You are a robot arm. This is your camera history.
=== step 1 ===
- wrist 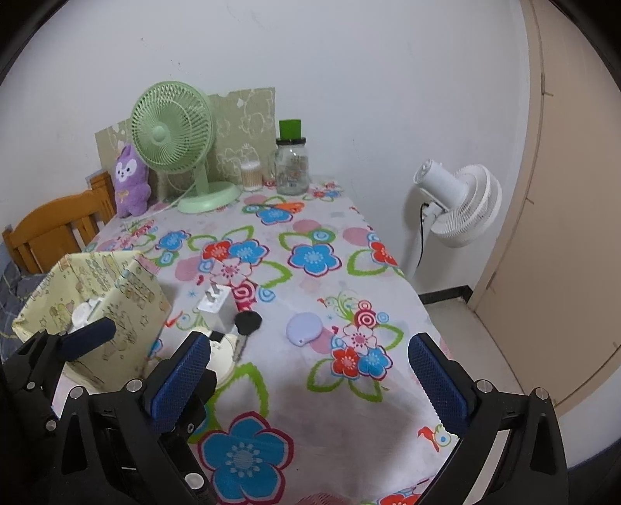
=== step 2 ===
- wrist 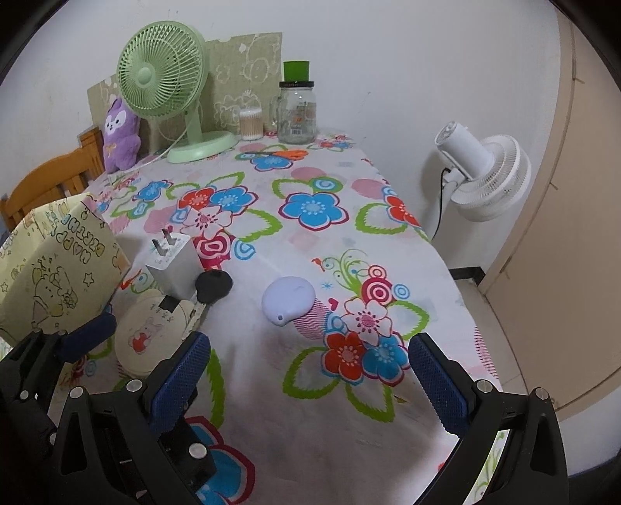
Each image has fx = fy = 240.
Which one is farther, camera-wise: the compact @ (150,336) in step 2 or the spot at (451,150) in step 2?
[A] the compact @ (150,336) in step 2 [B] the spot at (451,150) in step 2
[B] the spot at (451,150) in step 2

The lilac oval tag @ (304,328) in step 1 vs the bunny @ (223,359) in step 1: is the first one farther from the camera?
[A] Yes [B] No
[A] Yes

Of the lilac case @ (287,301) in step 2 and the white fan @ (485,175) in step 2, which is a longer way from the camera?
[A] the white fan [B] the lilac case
[A] the white fan

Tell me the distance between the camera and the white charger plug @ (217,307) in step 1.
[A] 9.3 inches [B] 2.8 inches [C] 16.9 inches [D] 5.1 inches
[A] 9.3 inches

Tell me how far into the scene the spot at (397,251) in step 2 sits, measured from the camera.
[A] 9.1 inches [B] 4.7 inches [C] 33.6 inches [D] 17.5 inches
[A] 9.1 inches

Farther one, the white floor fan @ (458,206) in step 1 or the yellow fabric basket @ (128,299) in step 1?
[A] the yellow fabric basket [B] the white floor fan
[B] the white floor fan

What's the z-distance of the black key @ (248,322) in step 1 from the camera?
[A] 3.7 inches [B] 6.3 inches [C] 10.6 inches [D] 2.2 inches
[C] 10.6 inches

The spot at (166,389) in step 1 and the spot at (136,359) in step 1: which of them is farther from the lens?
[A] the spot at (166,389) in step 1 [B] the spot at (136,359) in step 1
[B] the spot at (136,359) in step 1

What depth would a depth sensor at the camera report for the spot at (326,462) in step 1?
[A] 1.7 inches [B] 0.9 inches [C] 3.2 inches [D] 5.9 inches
[D] 5.9 inches

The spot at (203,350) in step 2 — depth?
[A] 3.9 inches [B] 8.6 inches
[A] 3.9 inches

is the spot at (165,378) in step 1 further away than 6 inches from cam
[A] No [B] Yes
[A] No

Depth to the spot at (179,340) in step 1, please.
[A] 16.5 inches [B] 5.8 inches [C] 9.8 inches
[C] 9.8 inches

